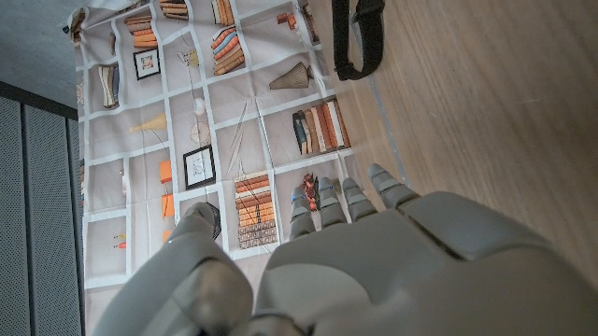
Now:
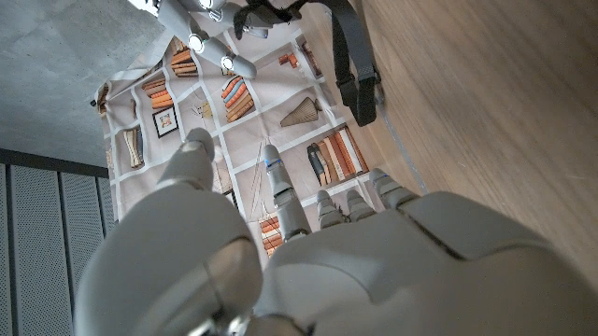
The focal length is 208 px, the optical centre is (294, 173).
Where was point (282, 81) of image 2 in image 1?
[277, 41]
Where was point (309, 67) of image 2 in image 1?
[307, 32]
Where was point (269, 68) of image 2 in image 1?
[265, 25]
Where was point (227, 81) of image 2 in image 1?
[219, 31]
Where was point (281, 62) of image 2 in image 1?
[279, 20]
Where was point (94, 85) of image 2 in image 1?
[69, 10]
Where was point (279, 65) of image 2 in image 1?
[277, 24]
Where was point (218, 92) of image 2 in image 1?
[208, 42]
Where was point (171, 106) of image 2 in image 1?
[155, 48]
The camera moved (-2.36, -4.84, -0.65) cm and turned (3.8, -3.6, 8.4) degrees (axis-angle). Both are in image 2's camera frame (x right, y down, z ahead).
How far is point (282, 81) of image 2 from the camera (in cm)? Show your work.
Same point in image 1: (277, 41)
Lens distortion: small, but non-square pixels can throw off triangulation
Estimated depth ≈ 68.7 cm
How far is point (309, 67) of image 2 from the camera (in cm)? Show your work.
Same point in image 1: (307, 32)
Lens distortion: small, but non-square pixels can throw off triangulation
Estimated depth ≈ 67.3 cm
